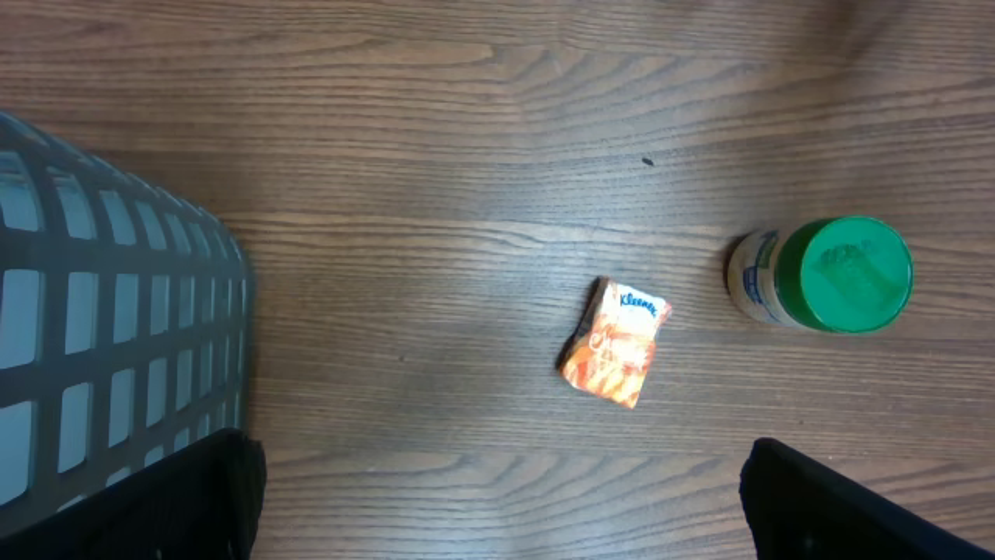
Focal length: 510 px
(1) How far must the end effector move forward until its tips are level with the jar? (Unit: cm)
Solution: 17.9
(2) At what distance from the camera does the orange tissue pack appear? (Unit: cm)
Solution: 32.5
(3) For the next grasp on the jar, shift left or shift right?
Solution: right
(4) does the tool need to go right to center on the orange tissue pack
(Y/N)
Solution: Y
